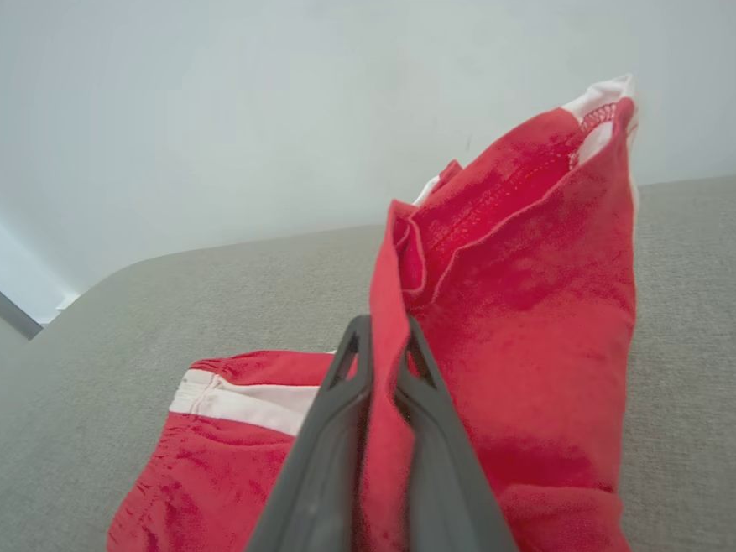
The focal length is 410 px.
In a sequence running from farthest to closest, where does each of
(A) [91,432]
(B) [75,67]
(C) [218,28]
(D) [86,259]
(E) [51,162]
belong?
(D) [86,259], (E) [51,162], (B) [75,67], (C) [218,28], (A) [91,432]

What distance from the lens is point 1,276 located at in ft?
3.254

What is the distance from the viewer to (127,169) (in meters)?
0.758

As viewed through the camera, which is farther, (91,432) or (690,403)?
(91,432)

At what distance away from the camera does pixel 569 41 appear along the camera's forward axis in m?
0.415

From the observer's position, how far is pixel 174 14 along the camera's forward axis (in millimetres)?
556

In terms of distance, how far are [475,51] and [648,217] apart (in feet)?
0.944

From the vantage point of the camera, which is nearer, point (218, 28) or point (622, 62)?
point (622, 62)

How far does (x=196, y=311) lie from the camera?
1.413ft

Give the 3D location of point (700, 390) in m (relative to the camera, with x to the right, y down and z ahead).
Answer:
(0.136, 0.046, 0.154)

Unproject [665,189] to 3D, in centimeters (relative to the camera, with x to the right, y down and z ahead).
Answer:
(20.6, -6.1, 27.6)

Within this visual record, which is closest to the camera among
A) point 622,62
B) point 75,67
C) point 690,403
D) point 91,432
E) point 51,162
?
point 690,403

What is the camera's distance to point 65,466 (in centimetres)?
31.7

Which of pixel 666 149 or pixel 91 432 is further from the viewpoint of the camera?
pixel 666 149

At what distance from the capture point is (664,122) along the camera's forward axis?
1.382 ft

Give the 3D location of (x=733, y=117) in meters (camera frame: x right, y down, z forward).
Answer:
(0.368, -0.161, 0.395)

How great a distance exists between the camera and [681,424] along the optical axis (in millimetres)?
147

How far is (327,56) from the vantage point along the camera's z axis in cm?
51.5

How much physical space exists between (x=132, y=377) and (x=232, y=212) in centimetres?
40.6

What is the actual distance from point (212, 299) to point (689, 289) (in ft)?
1.319

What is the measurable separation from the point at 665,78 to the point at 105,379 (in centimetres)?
62.4

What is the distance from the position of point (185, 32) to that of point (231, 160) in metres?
0.169

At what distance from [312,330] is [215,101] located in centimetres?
45.1
